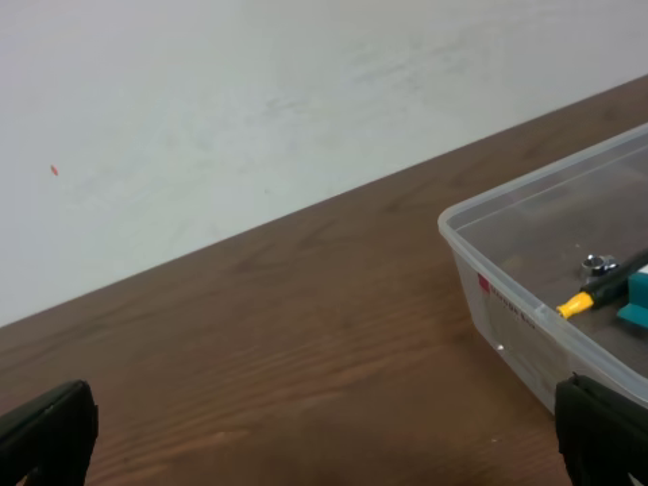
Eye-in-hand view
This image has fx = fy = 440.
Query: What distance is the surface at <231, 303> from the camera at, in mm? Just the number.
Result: 482
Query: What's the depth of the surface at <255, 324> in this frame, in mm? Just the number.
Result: 434
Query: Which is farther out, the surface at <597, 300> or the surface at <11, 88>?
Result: surface at <11, 88>
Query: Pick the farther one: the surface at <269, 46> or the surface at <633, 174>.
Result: surface at <269, 46>
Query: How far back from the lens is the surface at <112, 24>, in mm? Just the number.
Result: 495
